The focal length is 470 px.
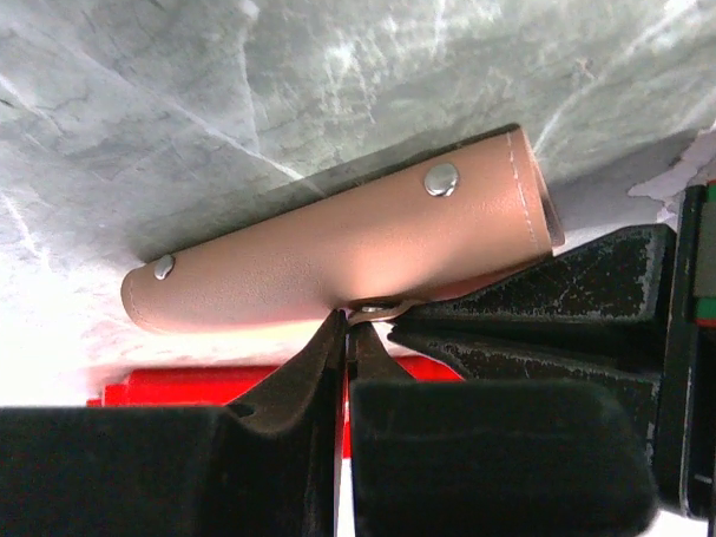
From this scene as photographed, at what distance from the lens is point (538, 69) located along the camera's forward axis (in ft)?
0.232

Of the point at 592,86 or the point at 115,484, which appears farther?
the point at 592,86

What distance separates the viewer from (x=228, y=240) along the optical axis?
117mm

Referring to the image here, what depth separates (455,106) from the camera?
7.8 cm

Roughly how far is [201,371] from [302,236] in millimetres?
239

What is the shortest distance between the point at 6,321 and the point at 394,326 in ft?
0.470

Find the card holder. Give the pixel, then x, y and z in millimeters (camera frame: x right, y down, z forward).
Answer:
[336, 248], at (-5, -5, 106)

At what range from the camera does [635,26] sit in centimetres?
6.4

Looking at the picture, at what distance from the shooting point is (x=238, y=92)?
2.73 inches

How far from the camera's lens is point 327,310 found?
0.441 ft

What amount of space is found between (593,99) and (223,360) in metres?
0.277

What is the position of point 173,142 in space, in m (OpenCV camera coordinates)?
(-0.031, -0.022, 0.079)

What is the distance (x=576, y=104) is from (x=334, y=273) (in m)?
0.063

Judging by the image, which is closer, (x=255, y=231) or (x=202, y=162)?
(x=202, y=162)

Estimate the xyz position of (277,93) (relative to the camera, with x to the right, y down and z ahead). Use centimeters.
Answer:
(-1.2, -2.7, 7.0)

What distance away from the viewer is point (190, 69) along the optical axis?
0.210ft

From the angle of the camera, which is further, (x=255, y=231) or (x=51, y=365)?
(x=51, y=365)

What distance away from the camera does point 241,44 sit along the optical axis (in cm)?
6.1
